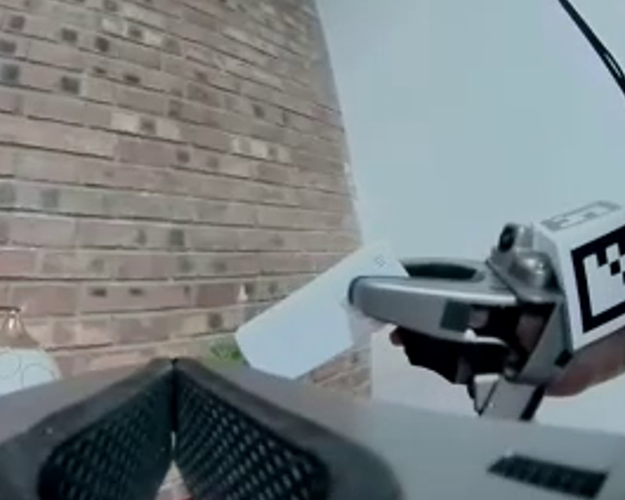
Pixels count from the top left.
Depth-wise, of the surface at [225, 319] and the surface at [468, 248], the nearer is the surface at [225, 319].
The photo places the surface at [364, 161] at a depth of 1255mm.
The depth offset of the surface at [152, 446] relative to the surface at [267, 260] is -805mm.
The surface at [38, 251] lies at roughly 471mm from the camera.
